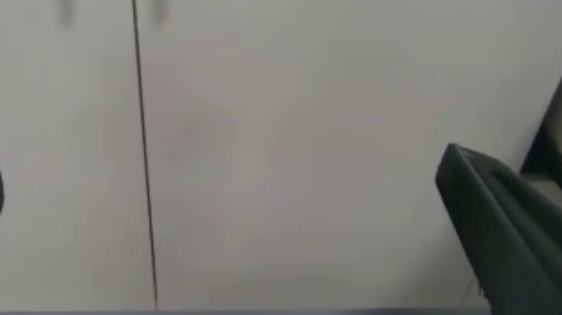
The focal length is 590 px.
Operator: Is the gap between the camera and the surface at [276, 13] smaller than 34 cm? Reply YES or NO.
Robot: NO
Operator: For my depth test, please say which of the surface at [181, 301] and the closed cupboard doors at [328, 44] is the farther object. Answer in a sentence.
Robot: In this photo, of the surface at [181, 301] and the closed cupboard doors at [328, 44], the more distant one is the surface at [181, 301].
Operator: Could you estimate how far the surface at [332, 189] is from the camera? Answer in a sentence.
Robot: The distance between the lens and the surface at [332, 189] is 68.2 cm.
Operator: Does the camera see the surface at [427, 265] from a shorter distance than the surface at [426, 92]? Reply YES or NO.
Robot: NO
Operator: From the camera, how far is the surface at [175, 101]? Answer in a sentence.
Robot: The estimated depth of the surface at [175, 101] from the camera is 58.4 cm.
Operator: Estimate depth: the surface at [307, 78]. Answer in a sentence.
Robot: The range from the camera to the surface at [307, 78] is 58.9 cm.
